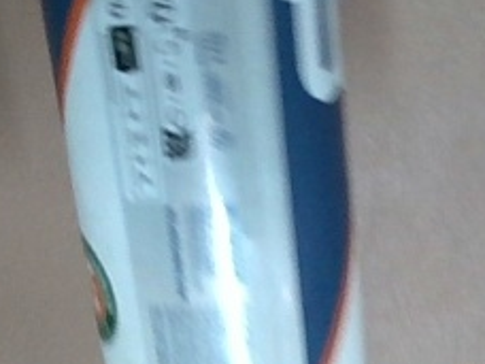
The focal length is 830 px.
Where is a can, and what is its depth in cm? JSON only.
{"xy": [190, 7], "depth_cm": 16.2}
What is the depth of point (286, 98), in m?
0.172
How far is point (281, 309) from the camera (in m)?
0.178
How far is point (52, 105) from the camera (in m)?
0.258
